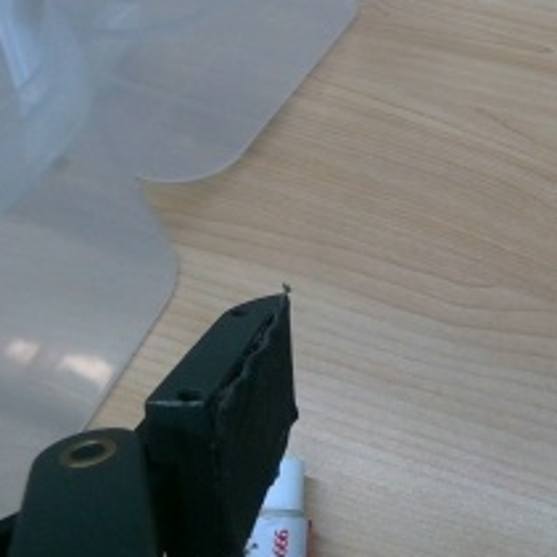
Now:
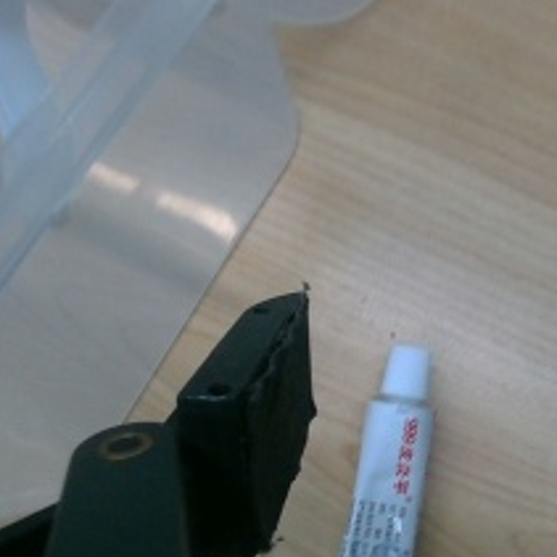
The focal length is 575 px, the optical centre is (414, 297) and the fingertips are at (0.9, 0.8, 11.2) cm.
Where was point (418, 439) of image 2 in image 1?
[290, 551]
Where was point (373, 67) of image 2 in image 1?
[246, 212]
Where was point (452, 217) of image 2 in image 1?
[324, 334]
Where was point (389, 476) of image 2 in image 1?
out of view
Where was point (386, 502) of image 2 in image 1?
out of view
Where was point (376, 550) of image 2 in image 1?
out of view
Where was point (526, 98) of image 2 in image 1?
[386, 224]
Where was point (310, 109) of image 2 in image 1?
[188, 254]
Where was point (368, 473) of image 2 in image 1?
out of view
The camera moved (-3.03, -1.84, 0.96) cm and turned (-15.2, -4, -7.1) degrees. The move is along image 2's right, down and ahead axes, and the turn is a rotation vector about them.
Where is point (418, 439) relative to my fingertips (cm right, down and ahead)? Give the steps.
Same point in image 1: (290, 551)
Lens distortion: small
With the camera's turn undone = (290, 551) rotated by (15.2, 4, 7.1) degrees = (320, 370)
Disparity in x = 320 − 418 = -98 px
Pixels from centre = 320 − 414 = -94 px
Depth = (focal length × move right − pixels from centre × move ahead) ÷ disparity = (575 × (-3.03) − (-94) × 0.96) ÷ (-98) = (-1742.25 − (-90.24)) ÷ (-98) = -1652.01 ÷ (-98) = 16.9 cm
Right of the camera = (x − centre x) × depth ÷ focal length = (418 − 414) × 16.9 ÷ 575 = 0.1 cm
Down from the camera = (y − centre y) × depth ÷ focal length = (439 − 297) × 16.9 ÷ 575 = 4.2 cm
From the fingertips = (right, down, depth) − fingertips = (0.1, 4.2, 16.9) − (0.9, 0.8, 11.2) = (-0.8, 3.4, 5.7) cm
If I closed now, would that point be between the fingertips? no
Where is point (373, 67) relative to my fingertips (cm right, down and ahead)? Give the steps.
Same point in image 1: (246, 212)
Lens distortion: small
With the camera's turn undone = (246, 212) rotated by (15.2, 4, 7.1) degrees = (299, 29)
Disparity in x = 299 − 373 = -74 px
Pixels from centre = 299 − 414 = -115 px
Depth = (focal length × move right − pixels from centre × move ahead) ÷ disparity = (575 × (-3.03) − (-115) × 0.96) ÷ (-74) = (-1742.25 − (-110.4)) ÷ (-74) = -1631.85 ÷ (-74) = 22.1 cm
Right of the camera = (x − centre x) × depth ÷ focal length = (373 − 414) × 22.1 ÷ 575 = -1.6 cm
Down from the camera = (y − centre y) × depth ÷ focal length = (67 − 297) × 22.1 ÷ 575 = -8.8 cm
From the fingertips = (right, down, depth) − fingertips = (-1.6, -8.8, 22.1) − (0.9, 0.8, 11.2) = (-2.5, -9.6, 10.9) cm
If I closed now, would that point be between the fingertips? no
